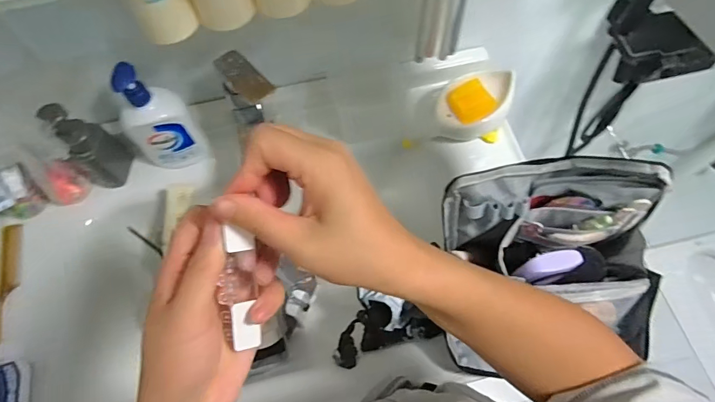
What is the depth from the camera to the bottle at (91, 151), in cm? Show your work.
Edges: (41, 106), (125, 183)
Real span across the view ≈ 16.4 cm
Span in pixels = √((125 − 41)² + (183 − 106)²) = 114 px
Focal length ≈ 420 px
Distance = focal length × real span / span in pixels = 420 × 16.4 / 114 = 60.4 cm
